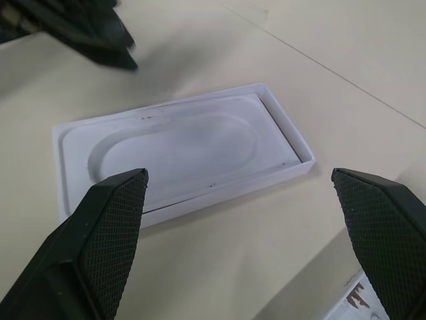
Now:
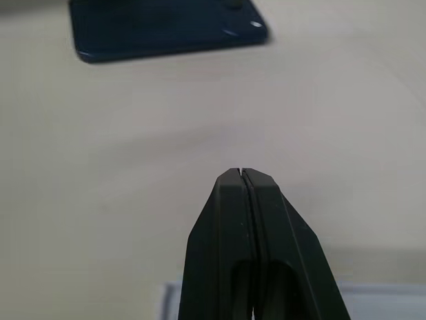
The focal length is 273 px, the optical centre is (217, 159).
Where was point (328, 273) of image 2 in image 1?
on the gripper
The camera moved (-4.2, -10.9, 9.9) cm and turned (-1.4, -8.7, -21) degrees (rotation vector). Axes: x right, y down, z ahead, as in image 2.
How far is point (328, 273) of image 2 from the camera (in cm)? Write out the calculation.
Match in image 1: it moves with the camera, so can't triangulate
Depth ~ 5.9 cm
